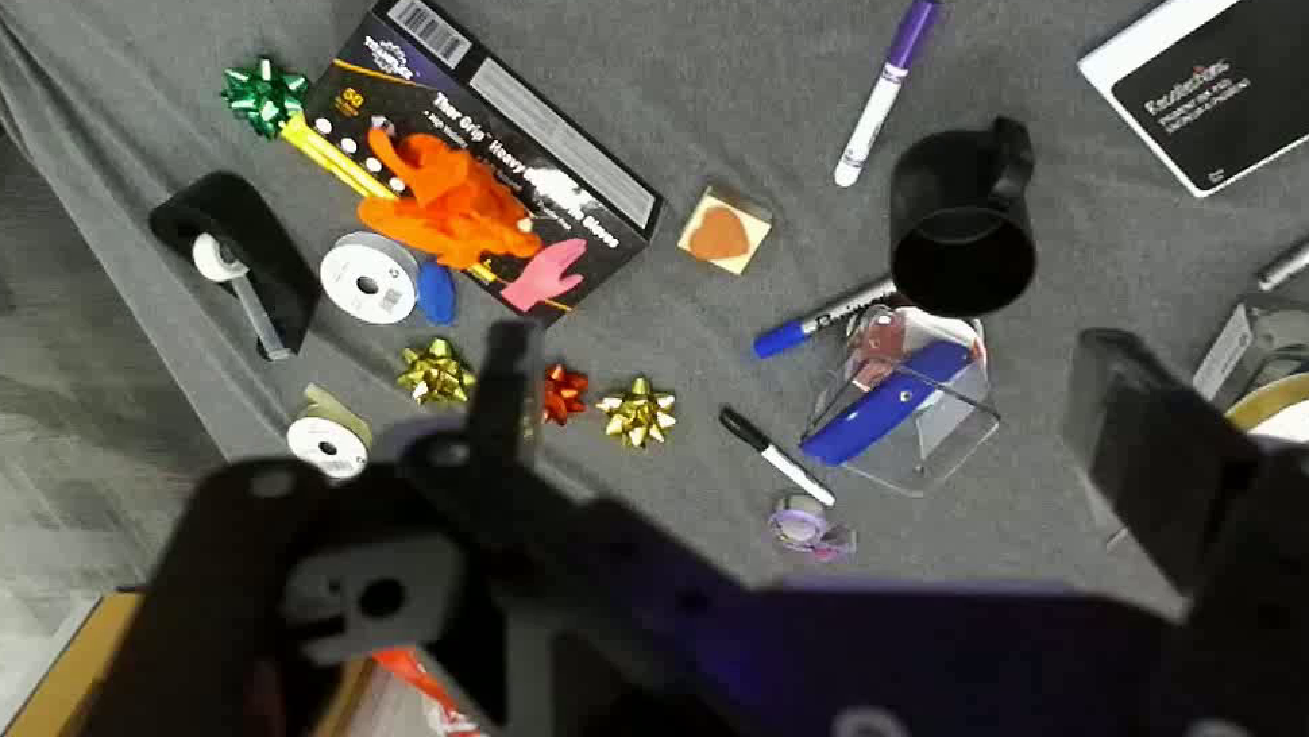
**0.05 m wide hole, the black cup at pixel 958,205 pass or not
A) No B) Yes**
A

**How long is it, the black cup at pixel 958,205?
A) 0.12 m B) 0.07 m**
A

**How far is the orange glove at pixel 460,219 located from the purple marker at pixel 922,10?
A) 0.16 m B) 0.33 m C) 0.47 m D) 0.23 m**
B

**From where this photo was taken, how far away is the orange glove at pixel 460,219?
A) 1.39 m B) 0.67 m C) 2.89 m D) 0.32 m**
B

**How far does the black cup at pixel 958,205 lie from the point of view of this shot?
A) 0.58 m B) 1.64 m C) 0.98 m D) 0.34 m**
A

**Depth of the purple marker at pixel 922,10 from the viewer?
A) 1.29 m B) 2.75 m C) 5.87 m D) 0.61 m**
D

